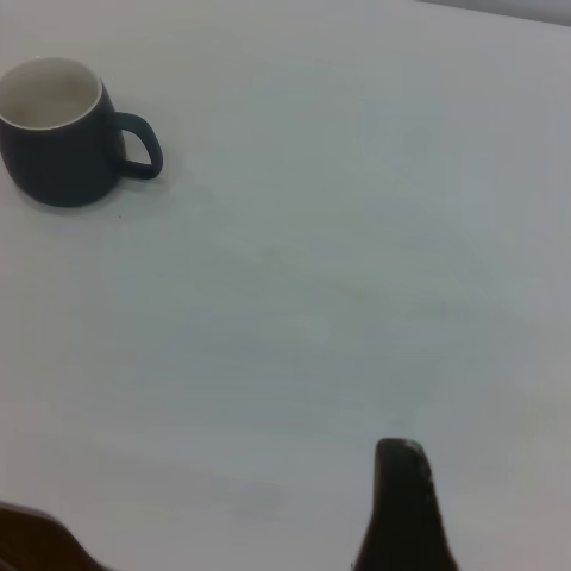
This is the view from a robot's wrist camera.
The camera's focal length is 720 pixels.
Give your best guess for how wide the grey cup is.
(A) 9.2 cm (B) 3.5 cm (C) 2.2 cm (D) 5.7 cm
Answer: A
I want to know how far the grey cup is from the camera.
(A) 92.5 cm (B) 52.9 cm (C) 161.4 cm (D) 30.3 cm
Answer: B
